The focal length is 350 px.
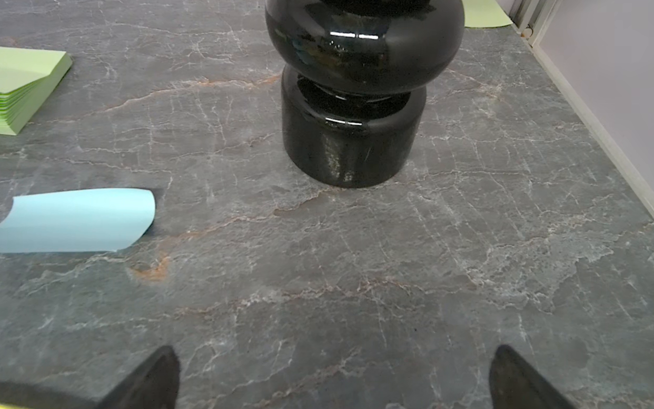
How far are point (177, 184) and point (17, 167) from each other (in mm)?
98

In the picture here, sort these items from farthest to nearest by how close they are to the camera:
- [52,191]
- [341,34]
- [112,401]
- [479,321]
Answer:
[52,191] > [479,321] > [341,34] > [112,401]

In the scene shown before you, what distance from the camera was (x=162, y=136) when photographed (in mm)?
240

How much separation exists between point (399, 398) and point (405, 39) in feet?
0.485

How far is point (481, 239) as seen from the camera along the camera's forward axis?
212mm

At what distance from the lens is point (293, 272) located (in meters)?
0.192

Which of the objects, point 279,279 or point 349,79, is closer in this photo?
point 349,79

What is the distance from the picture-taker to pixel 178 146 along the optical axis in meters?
0.236

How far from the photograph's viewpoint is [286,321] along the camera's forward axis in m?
0.178

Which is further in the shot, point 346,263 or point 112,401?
point 346,263

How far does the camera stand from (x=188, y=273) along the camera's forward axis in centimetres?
18.7

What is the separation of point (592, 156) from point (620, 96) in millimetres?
78

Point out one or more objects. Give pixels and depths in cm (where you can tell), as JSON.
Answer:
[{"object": "black vase", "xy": [361, 24]}, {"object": "green page", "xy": [485, 9], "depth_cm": 37.6}]

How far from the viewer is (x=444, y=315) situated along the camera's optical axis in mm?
185

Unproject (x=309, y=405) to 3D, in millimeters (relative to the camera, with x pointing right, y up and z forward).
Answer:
(-7, -79, 159)

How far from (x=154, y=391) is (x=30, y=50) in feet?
0.987

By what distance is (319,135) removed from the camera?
0.648 feet

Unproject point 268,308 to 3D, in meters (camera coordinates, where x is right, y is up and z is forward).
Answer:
(-0.028, -0.047, 0.181)
